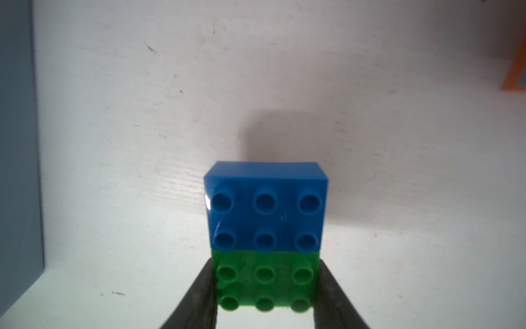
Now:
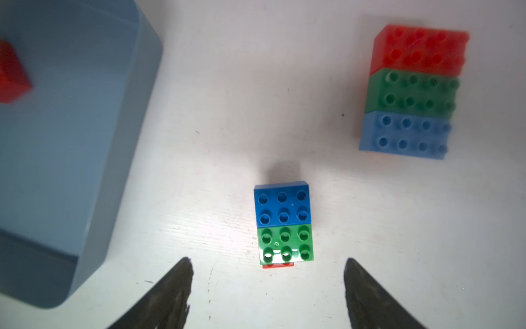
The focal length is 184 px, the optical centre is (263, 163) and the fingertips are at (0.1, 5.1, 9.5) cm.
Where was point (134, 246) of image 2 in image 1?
[83, 250]
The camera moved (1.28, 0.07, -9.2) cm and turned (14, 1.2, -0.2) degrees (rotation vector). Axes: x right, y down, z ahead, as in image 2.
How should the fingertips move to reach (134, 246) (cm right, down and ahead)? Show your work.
Match in image 1: (83, 250)
Lens distortion: small
With the camera's turn undone = (83, 250) rotated by (-14, -1.2, 0.2) degrees = (43, 316)
Disparity in x = 43 - 134 = -91 px
Pixels from centre = 43 - 263 = -220 px
Depth = (focal length * move right - pixels from centre * move ahead) / disparity = (184 * 1.28 - (-220) * (-9.2)) / (-91) = (235.52 - 2024) / (-91) = -1788.48 / (-91) = 19.7 cm
Right of the camera: about -13.9 cm
Down from the camera: about 8.2 cm
Offset = (right, down, depth) - fingertips = (-13.9, 8.2, 19.7) - (0.1, 5.1, 9.5) = (-14.0, 3.1, 10.2) cm
Would the fingertips close on that exact spot? no
